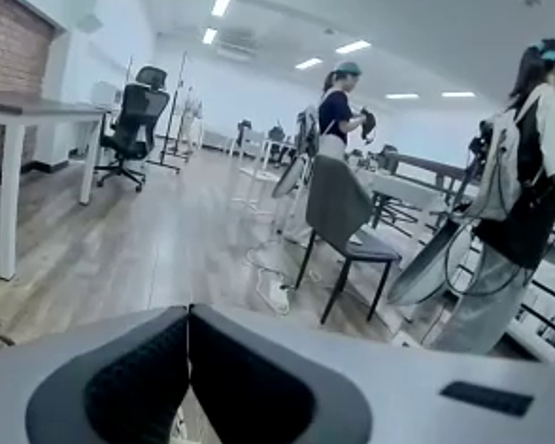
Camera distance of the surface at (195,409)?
0.82 m
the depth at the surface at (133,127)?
2.26 m
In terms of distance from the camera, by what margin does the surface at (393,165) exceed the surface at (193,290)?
1.91 m
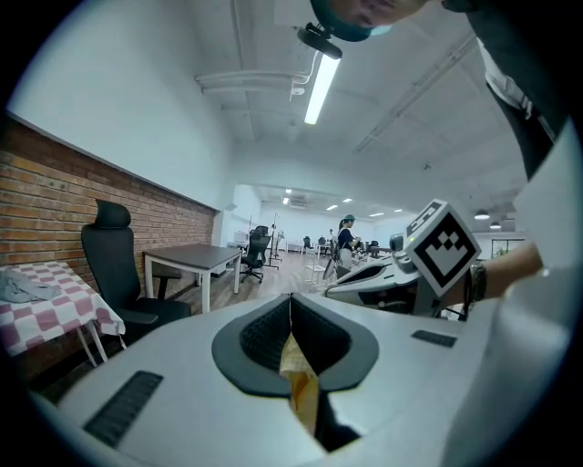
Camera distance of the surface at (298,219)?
5.08 m
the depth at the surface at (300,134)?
2.73 m
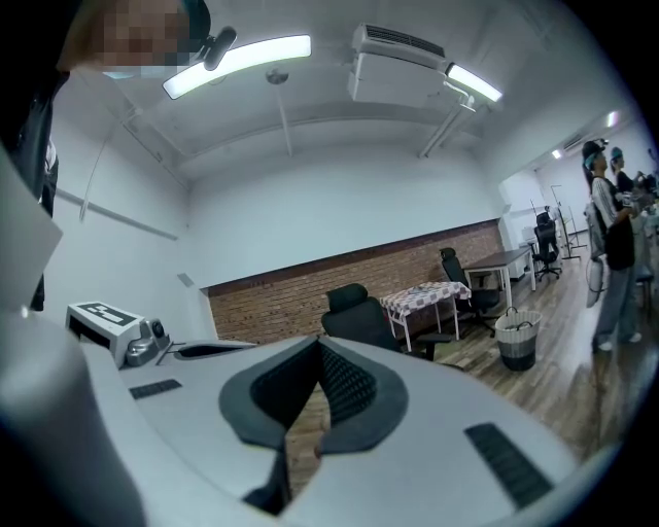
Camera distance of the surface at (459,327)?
1.65 m
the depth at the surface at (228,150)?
1.57 m
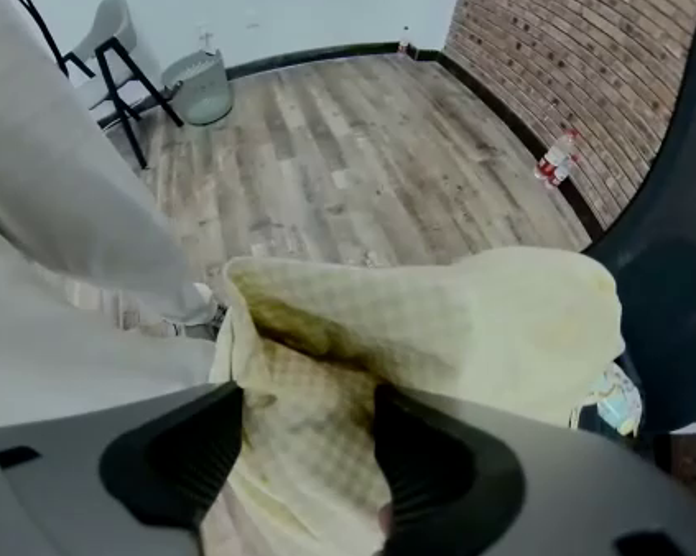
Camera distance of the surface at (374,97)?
1.21 m
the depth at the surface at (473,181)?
1.05 m
